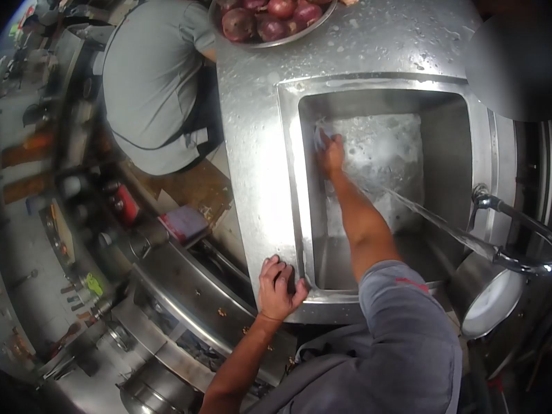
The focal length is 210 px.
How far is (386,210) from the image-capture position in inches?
25.42

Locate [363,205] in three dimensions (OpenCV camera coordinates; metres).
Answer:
(0.174, -0.003, 0.401)

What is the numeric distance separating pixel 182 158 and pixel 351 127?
52.6 cm

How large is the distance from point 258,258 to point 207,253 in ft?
2.984

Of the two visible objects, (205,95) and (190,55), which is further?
(205,95)

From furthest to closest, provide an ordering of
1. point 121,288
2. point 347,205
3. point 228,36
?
point 121,288 > point 347,205 > point 228,36

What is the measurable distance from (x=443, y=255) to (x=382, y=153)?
36.1cm

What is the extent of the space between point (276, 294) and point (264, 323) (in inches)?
3.49

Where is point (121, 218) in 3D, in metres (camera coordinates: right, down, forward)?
(-1.317, 0.102, 1.460)

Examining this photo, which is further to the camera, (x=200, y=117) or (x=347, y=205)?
(x=200, y=117)

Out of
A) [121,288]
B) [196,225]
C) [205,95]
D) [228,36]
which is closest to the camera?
[228,36]

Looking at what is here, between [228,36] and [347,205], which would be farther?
[347,205]

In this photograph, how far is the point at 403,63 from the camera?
0.876 ft

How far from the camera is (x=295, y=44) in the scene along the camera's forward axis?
311mm

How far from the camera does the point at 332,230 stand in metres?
0.722

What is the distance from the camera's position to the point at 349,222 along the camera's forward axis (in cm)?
41.1

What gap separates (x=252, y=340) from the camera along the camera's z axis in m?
0.393

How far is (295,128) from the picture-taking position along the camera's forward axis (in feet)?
1.206

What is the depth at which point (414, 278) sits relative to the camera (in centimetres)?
23.6

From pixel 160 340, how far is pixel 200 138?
1175 mm

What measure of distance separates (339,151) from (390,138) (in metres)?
0.191

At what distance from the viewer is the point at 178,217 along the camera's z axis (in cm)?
134.3

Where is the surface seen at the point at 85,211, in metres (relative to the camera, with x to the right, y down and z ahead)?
(-1.714, 0.041, 1.327)
